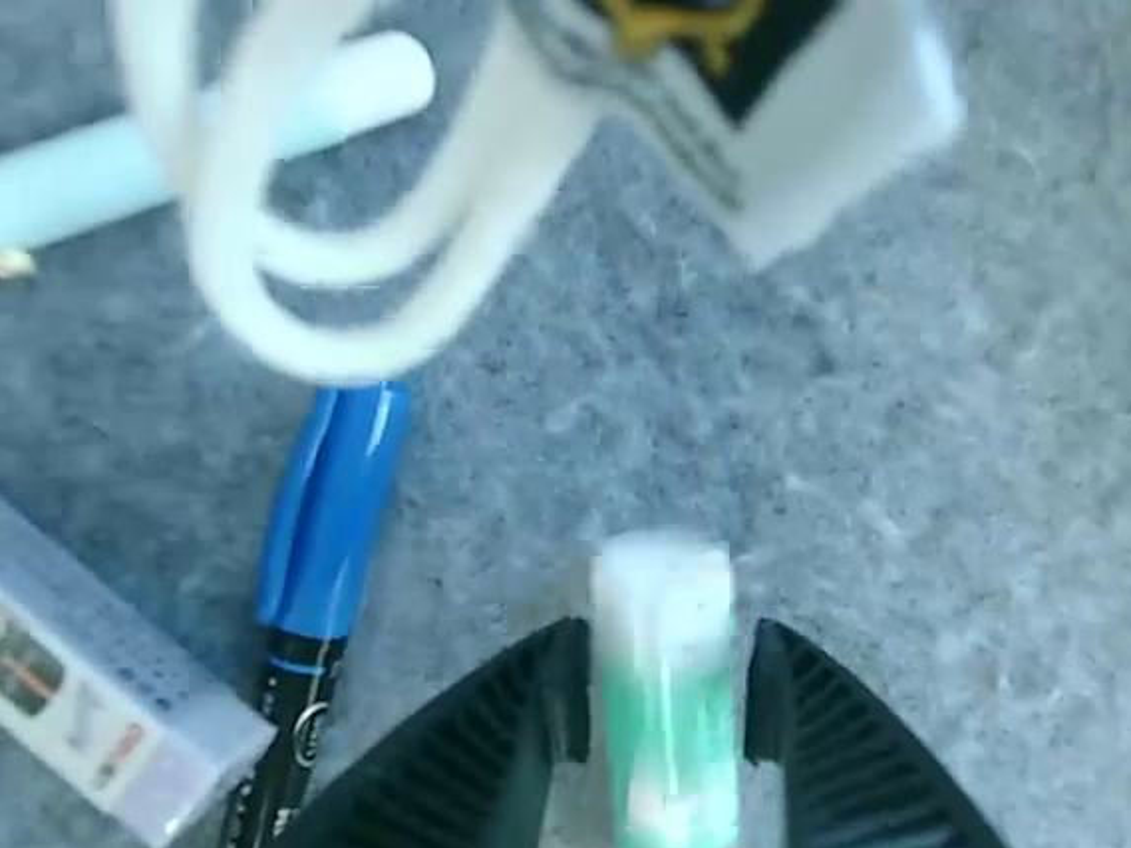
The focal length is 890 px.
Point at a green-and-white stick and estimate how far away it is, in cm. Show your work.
Pixel: (666, 755)
Edge pixels: (606, 745), (737, 739)
Size in pixels = sqrt((737 - 606)**2 + (745 - 739)**2) = 131 px
Actual size ~ 1.9 cm
Distance = focal length * actual size / size in pixels = 890 * 1.9 / 131 = 12.9 cm
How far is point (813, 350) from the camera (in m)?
0.147
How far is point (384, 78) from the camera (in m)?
0.126
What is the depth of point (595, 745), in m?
0.148
